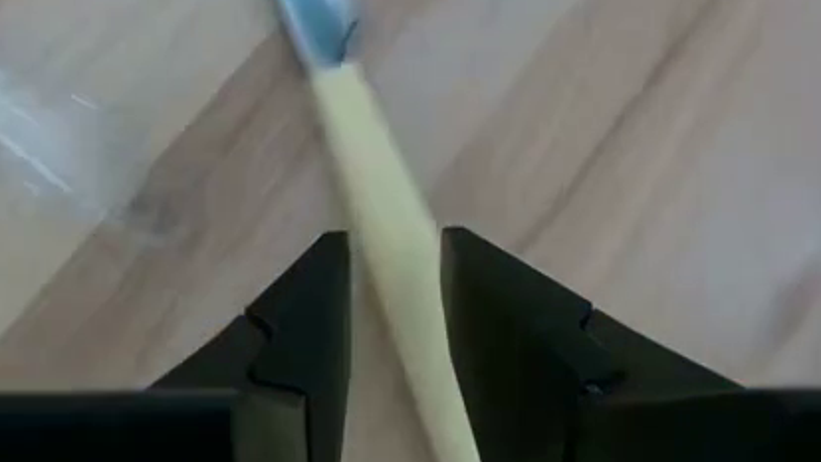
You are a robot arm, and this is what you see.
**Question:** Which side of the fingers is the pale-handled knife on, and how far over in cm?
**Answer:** 0.2 to the right

